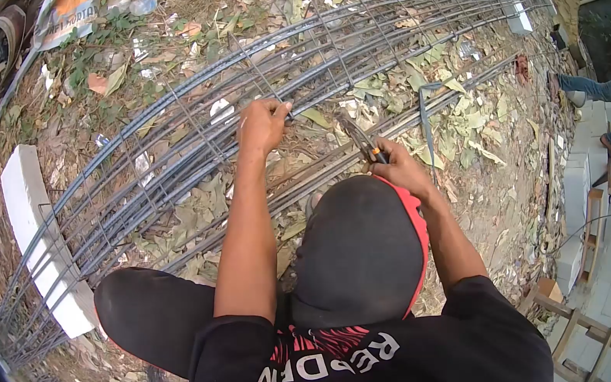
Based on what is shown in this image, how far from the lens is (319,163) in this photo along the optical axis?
581 millimetres

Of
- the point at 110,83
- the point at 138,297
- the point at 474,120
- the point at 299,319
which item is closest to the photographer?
the point at 138,297

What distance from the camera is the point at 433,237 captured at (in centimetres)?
38.0

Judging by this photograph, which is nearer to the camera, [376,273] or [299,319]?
[376,273]

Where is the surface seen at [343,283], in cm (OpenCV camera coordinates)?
(2.9, 7.1, 17.1)

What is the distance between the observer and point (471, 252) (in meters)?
0.326

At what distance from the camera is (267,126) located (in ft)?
1.203

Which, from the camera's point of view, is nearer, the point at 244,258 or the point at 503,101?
the point at 244,258

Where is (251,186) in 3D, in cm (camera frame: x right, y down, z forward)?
(-7.7, -0.6, 33.9)

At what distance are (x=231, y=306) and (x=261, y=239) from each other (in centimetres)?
10.2

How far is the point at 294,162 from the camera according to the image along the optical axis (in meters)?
0.573

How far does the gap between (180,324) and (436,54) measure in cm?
93.7

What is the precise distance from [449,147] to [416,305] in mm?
534

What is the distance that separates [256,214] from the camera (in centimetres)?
32.9

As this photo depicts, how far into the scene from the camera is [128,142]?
47.0cm

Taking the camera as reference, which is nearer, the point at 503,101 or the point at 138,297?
the point at 138,297

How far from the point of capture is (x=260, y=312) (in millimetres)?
274

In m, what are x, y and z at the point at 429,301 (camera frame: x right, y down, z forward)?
(0.426, 0.388, 0.682)

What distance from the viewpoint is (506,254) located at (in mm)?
820

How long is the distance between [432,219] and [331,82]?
403 mm

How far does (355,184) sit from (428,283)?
666mm

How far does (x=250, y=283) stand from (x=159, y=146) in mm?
426

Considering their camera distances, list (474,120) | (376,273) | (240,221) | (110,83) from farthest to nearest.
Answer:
(474,120) → (110,83) → (240,221) → (376,273)
